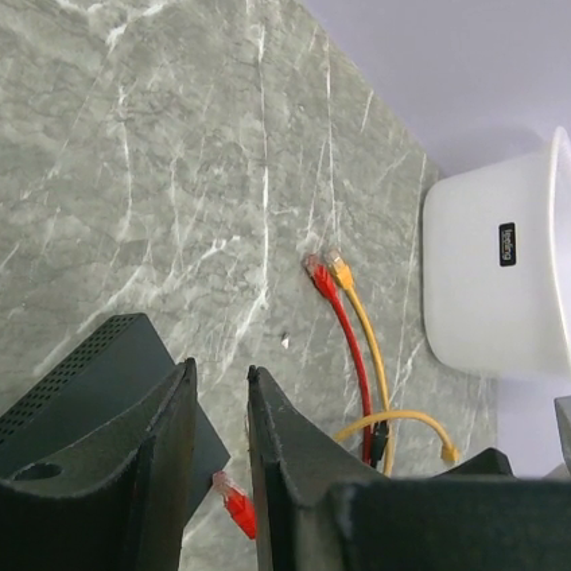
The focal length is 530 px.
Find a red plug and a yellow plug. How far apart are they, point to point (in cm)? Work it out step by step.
Red plug: at (239, 505), depth ≈ 27.9 cm
Yellow plug: at (341, 272), depth ≈ 43.1 cm
Difference across the image ≈ 15.8 cm
Depth difference = 43.1 - 27.9 = 15.2 cm
Distance = sqrt(difference across the image^2 + depth difference^2) = sqrt(15.8^2 + 15.2^2) = 21.9 cm
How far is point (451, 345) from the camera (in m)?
0.587
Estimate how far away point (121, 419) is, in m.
0.100
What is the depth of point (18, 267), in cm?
23.0
